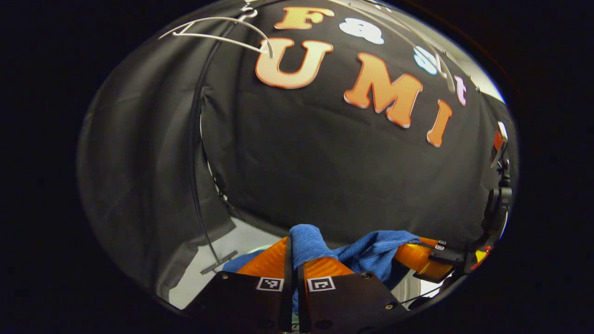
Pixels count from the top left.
Q: How far from the camera would you say point (187,116) is in m? Tell me briefly.
A: Along the camera's viewing axis, point (187,116) is 0.549 meters out.
Q: Give me the range from the camera to point (314,268). I need it in m. Tell me briefly.
A: Point (314,268) is at a depth of 0.080 meters.
Q: Depth estimate for point (342,92), please. I need it in m. Tell me briefly.
A: The camera sees point (342,92) at a depth of 0.543 meters.
Q: Point (174,133) further away than point (404,191)? Return a boolean.
A: false
Q: Could you estimate how far point (333,117) is from the camera in m? Tell me briefly.
A: Point (333,117) is at a depth of 0.597 meters.
Q: Give me the depth of point (183,112). I need it in m. Tell me briefly.
A: The depth of point (183,112) is 0.513 meters.
